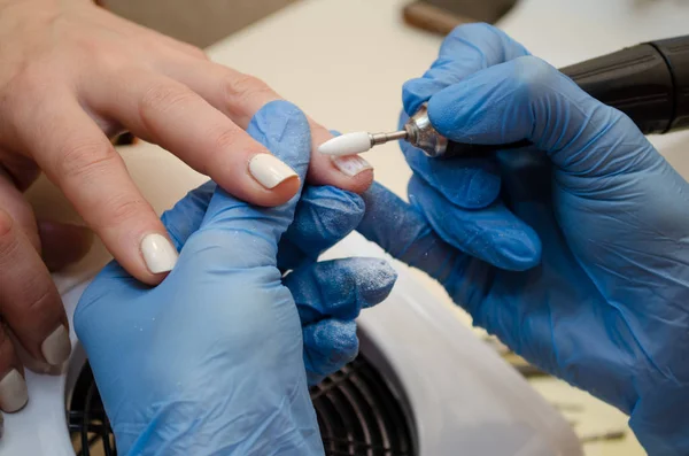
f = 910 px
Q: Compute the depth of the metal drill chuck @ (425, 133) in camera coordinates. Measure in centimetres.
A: 27.0 centimetres
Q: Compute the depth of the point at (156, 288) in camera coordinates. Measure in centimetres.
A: 24.1 centimetres
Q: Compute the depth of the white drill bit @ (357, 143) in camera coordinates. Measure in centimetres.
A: 26.3 centimetres
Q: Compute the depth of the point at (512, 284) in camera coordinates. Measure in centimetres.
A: 30.1 centimetres
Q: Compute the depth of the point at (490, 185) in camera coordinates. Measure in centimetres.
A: 27.8 centimetres
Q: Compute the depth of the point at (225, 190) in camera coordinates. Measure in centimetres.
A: 25.4 centimetres
